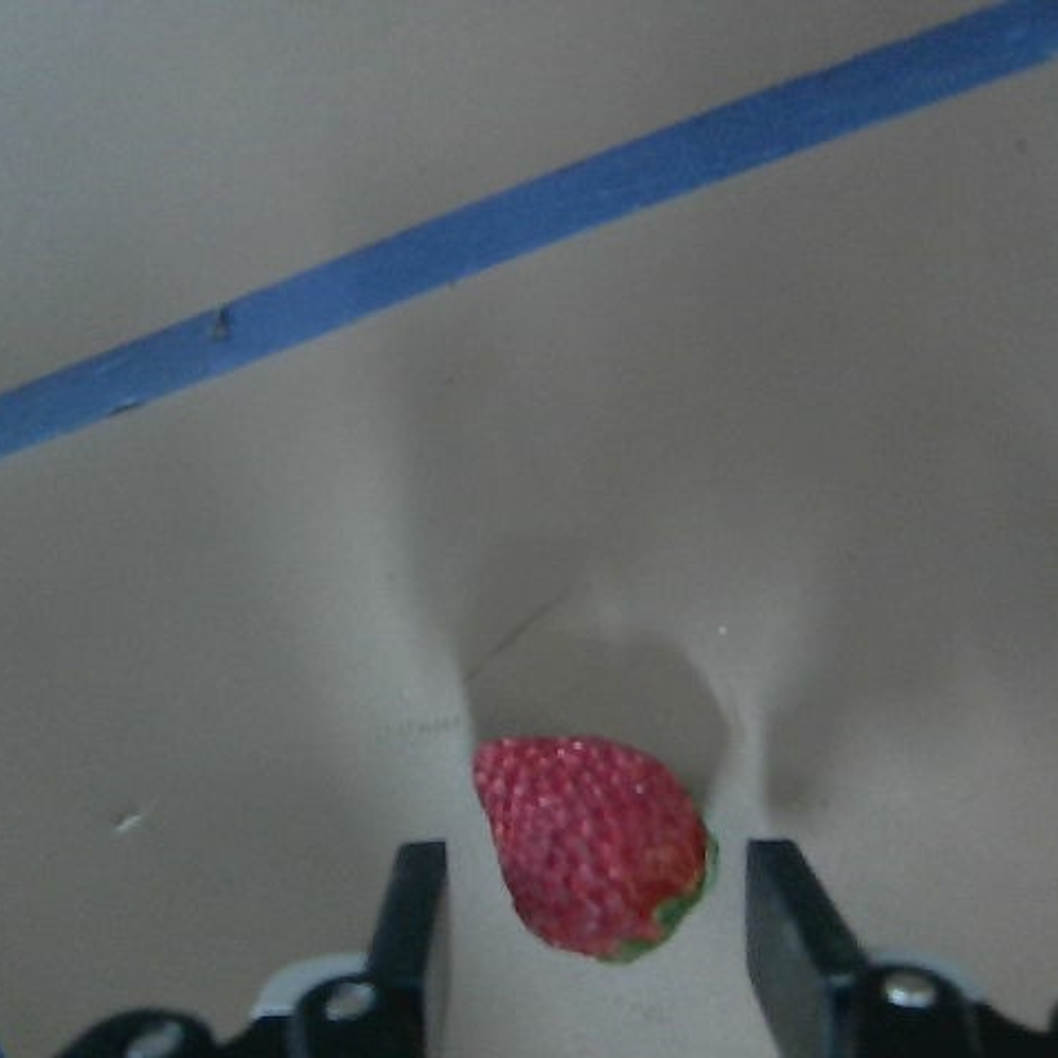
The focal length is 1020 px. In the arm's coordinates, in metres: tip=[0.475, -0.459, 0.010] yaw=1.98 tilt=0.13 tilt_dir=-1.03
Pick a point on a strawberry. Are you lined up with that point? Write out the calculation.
Strawberry: pixel (607, 849)
Where the gripper would land: (596, 900)
Error right in the image ≈ 0.002 m
Error up in the image ≈ 0.012 m
Image right, in the arm's axes = (cos(yaw), sin(yaw)) = (cos(1.98), sin(1.98)) = (-0.398, 0.917)
Image up, in the arm's axes = (-sin(yaw), cos(yaw)) = (-0.917, -0.398)
Move = error right × image right + error up × image up = 0.002 × (-0.398, 0.917) + 0.012 × (-0.917, -0.398) = (-0.012, -0.003) m
Target = tip + move = (0.475, -0.459) + (-0.012, -0.003) = (0.463, -0.462) m
Length of the move = √((-0.012)² + (-0.003)²) = 0.012 m
Lined up (within 0.02 m)? 0.012 < 0.02, so yes
